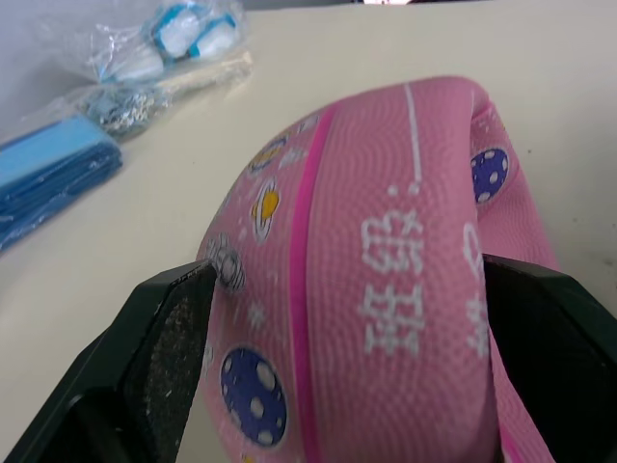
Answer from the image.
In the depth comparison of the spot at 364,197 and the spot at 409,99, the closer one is the spot at 364,197.
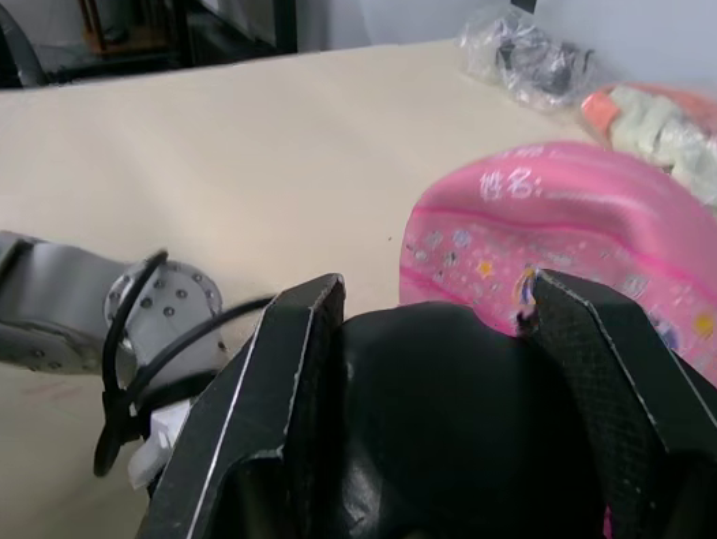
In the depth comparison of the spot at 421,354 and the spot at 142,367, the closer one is the spot at 421,354.
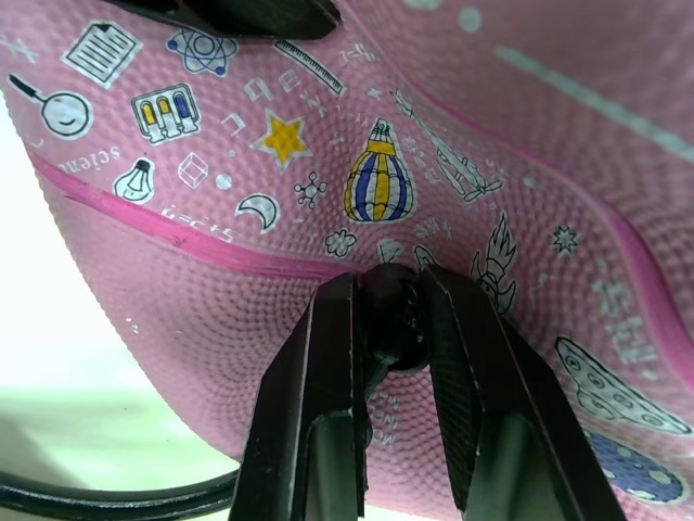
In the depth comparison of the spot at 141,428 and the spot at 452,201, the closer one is the spot at 452,201.
